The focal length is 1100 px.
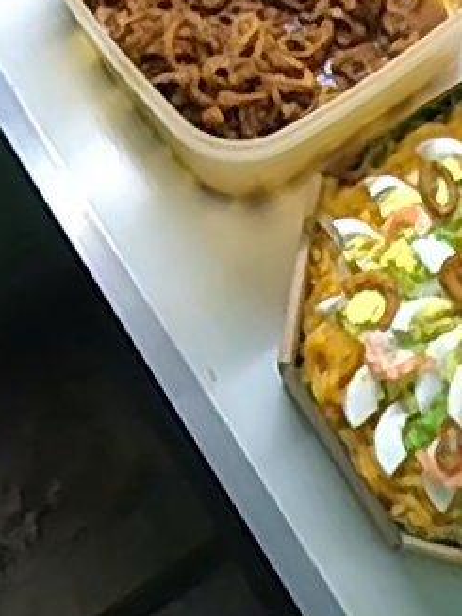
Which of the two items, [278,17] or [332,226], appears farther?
[278,17]

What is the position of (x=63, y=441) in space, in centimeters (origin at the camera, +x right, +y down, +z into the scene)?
(-19.2, 15.1, 131.2)

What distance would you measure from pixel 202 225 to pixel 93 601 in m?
0.754

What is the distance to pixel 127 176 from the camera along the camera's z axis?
64.2 centimetres

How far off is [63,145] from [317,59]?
159 mm

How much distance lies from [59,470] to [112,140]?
0.730 meters

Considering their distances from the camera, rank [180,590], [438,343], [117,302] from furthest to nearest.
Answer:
1. [180,590]
2. [117,302]
3. [438,343]

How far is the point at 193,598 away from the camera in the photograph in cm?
126.5

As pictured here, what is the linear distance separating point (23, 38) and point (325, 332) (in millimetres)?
264

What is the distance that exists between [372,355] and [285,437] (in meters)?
0.078

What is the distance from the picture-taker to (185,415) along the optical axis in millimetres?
608

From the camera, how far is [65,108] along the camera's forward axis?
652 mm

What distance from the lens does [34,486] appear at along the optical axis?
1.309m

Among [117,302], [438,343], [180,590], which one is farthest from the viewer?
[180,590]

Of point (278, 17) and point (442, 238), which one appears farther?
point (278, 17)

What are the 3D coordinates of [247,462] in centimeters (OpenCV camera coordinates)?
(0.9, 8.1, 60.2)

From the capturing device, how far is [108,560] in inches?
50.47

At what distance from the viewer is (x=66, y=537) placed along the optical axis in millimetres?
1293

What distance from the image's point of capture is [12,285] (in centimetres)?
130.9

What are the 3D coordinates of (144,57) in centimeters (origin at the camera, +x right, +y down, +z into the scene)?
(-4.9, -14.1, 61.1)

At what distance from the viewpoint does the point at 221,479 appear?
602 mm

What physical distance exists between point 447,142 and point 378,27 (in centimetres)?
10.0
